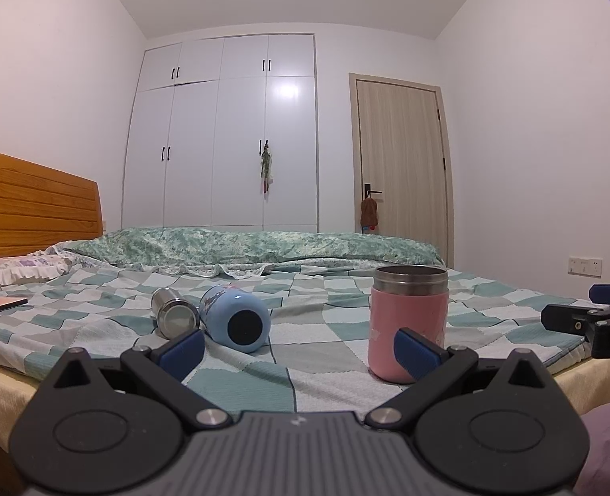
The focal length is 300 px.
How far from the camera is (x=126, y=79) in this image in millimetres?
2077

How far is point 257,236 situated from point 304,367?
1012 millimetres

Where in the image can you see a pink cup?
[406,321]

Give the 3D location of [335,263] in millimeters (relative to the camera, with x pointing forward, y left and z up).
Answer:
(1137, -115, -58)

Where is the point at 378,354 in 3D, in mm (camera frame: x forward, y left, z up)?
(284, -75, -108)

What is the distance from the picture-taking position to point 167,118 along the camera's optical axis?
2304 millimetres

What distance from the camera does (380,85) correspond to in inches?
95.09

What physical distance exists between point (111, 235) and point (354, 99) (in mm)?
2200

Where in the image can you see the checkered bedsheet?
(309, 349)

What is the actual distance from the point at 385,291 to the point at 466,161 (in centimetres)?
251.8

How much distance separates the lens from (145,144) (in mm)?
2298

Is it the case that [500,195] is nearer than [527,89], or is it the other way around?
[527,89]

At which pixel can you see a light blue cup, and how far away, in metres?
[237, 320], 0.352 metres

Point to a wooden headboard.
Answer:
(34,205)

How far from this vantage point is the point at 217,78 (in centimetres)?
232.1

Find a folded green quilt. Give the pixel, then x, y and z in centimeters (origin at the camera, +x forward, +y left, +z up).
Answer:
(254, 245), at (123.5, 21.3, 1.0)

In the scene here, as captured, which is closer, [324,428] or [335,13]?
[324,428]

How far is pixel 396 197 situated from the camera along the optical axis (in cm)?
244.0

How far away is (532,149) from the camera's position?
1.446 m

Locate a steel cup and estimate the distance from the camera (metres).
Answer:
(173, 312), 0.387 metres

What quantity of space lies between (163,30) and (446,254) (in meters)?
3.551

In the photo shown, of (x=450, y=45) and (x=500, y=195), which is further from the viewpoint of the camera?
(x=450, y=45)

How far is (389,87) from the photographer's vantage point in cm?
242.2
